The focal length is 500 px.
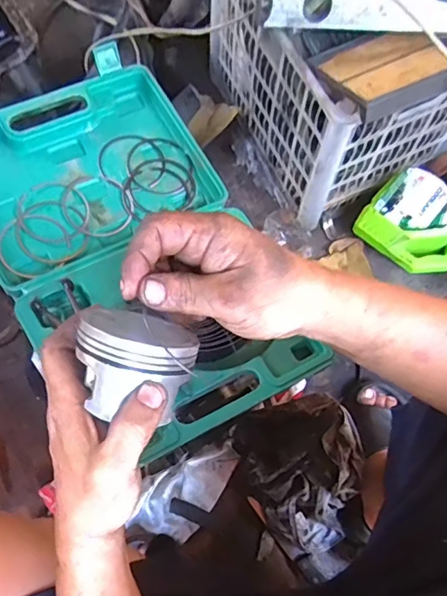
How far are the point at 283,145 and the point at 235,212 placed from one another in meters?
0.393

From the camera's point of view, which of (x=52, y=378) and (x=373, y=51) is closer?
(x=52, y=378)

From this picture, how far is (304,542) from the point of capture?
730 millimetres

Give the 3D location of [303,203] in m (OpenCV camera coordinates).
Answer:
(0.141, -0.157, 0.954)

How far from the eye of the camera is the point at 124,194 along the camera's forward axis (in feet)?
2.019

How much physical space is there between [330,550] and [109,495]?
1.947 ft

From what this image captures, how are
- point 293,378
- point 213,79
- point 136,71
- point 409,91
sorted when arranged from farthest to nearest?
point 213,79
point 409,91
point 136,71
point 293,378

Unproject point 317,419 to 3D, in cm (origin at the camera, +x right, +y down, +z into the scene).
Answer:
(14.0, 18.5, 73.1)

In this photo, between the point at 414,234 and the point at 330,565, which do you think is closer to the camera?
the point at 330,565

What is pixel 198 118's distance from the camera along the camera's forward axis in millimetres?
1065

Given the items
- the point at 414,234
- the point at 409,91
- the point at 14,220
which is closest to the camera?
the point at 14,220

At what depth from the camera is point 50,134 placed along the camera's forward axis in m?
0.639

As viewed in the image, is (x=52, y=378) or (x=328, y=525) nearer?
(x=52, y=378)

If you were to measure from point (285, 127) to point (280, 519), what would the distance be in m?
0.643

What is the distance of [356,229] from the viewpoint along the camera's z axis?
37.30 inches

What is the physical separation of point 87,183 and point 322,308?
39.2 cm

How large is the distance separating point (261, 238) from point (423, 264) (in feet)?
2.244

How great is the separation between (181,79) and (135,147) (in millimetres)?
563

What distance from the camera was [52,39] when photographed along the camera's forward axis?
1150 mm

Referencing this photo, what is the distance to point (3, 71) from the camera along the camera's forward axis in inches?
32.87

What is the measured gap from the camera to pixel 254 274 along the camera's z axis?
11.66 inches

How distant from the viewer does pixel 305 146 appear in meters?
0.876

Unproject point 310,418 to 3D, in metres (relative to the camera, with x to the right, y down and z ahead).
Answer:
(0.132, 0.184, 0.736)
